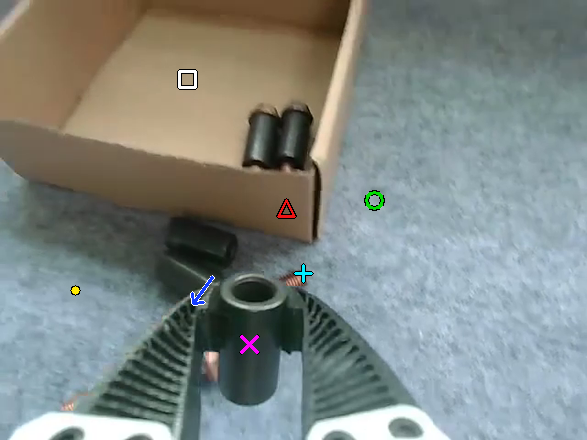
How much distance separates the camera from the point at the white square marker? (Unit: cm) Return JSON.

{"result_cm": 30.6}

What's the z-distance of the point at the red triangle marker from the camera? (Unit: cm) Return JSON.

{"result_cm": 19.8}

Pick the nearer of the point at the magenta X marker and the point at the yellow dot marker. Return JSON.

{"result": "point at the magenta X marker"}

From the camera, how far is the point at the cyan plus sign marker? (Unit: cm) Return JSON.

{"result_cm": 21.3}

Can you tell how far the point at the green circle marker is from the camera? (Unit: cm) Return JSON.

{"result_cm": 24.2}

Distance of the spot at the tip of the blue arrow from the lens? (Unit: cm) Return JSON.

{"result_cm": 11.3}

